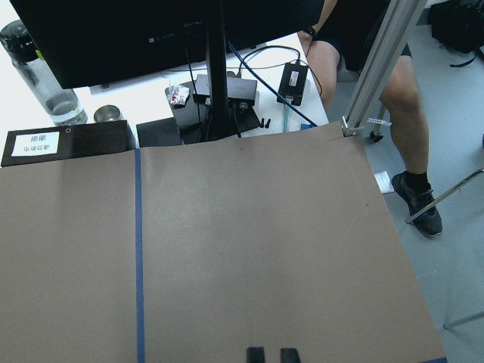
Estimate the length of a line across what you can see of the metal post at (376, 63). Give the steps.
True size ≈ 4.1 cm
Endpoints: (367, 59), (391, 71)
Size in the image = √((391 − 367)² + (71 − 59)²) = 27 px
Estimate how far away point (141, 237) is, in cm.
53.9
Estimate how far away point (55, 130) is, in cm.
67.6
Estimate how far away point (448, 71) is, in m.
1.876
